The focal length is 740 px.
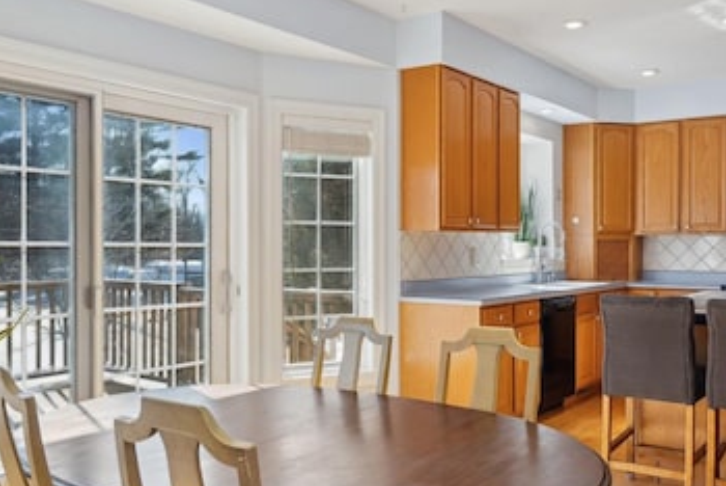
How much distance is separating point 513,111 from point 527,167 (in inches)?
60.7

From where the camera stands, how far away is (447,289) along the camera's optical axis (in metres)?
5.20

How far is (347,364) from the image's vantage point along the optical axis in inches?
114

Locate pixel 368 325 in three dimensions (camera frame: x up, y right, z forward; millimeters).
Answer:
(-316, 26, 2863)

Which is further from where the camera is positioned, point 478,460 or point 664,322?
point 664,322

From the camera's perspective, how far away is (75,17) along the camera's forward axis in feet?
11.3

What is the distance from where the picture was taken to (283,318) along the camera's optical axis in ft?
14.5

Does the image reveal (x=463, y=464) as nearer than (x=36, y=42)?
Yes

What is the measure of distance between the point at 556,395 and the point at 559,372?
16cm

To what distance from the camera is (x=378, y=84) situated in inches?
181

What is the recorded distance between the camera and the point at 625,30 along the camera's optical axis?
465 centimetres

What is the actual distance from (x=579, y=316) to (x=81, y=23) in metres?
3.87

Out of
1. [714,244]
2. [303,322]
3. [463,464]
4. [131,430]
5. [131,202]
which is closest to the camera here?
[131,430]

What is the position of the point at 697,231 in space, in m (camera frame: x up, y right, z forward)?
(0.10, 2.88, 6.08)

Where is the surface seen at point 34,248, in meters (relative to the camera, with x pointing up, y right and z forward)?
(-0.02, -1.47, 3.46)

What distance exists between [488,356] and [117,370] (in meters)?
2.18

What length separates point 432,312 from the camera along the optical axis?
4535mm

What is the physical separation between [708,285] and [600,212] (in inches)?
44.5

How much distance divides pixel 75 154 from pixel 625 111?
474cm

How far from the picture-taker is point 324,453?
1863mm

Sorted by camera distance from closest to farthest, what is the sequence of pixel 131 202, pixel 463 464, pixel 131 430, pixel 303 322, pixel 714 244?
pixel 131 430 → pixel 463 464 → pixel 131 202 → pixel 303 322 → pixel 714 244

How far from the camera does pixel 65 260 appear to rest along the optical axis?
3589mm

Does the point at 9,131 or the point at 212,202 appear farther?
the point at 212,202
